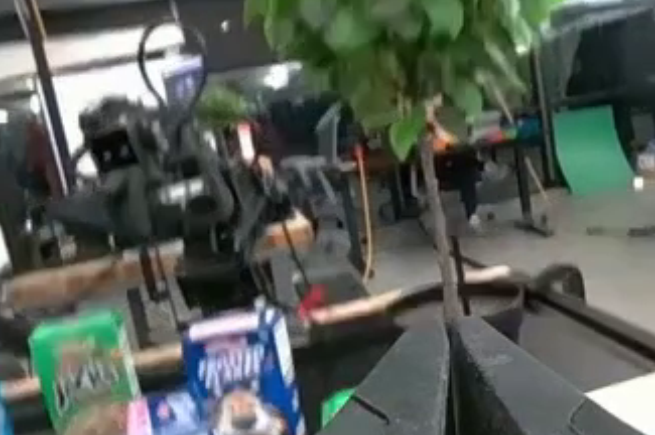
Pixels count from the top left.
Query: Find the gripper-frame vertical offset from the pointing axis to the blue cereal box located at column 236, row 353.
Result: 20.0cm down
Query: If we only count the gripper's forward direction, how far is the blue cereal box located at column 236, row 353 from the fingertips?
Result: approx. 34.6cm
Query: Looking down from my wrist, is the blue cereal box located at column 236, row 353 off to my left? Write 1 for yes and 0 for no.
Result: 1
